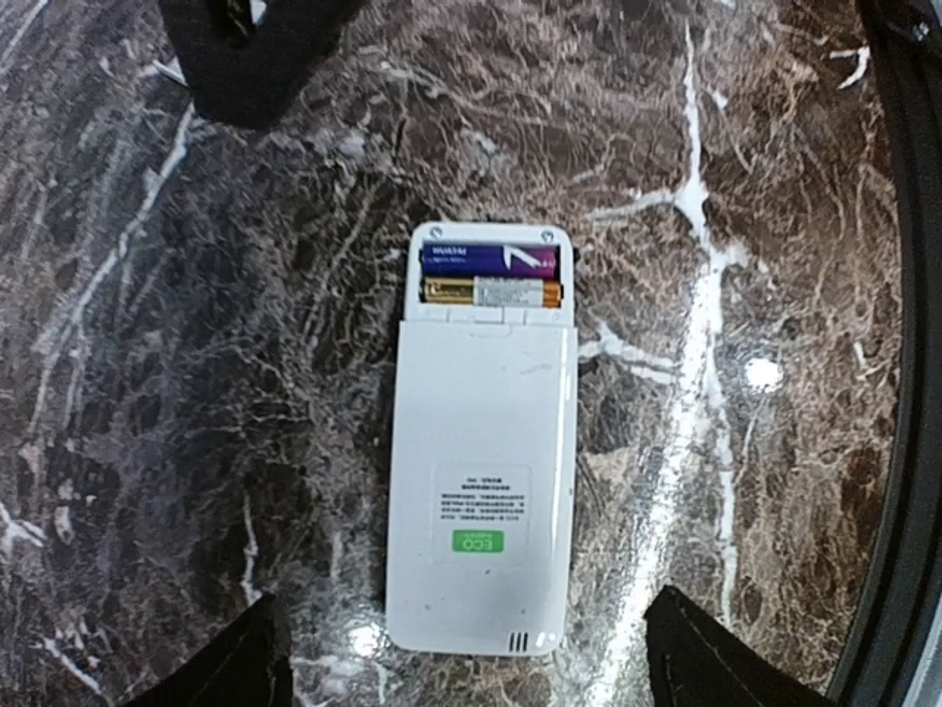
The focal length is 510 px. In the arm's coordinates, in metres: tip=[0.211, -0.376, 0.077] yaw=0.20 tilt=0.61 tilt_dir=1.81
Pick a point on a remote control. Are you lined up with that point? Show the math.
Remote control: pixel (479, 486)
Going straight down, the gripper lands at: (474, 571)
Error right in the image: about 0.002 m
Error up in the image: about 0.025 m
Image right, in the arm's axes = (cos(yaw), sin(yaw)) = (cos(0.20), sin(0.20)) = (0.980, 0.199)
Image up, in the arm's axes = (-sin(yaw), cos(yaw)) = (-0.199, 0.980)
Move = error right * image right + error up * image up = 0.002 * (0.980, 0.199) + 0.025 * (-0.199, 0.980) = (-0.003, 0.025) m
Goal = tip + move = (0.211, -0.376) + (-0.003, 0.025) = (0.208, -0.351) m
Distance to move = sqrt((-0.003)^2 + 0.025^2) = 0.025 m
Lined up (within 0.02 m)? 0.025 >= 0.02, so no
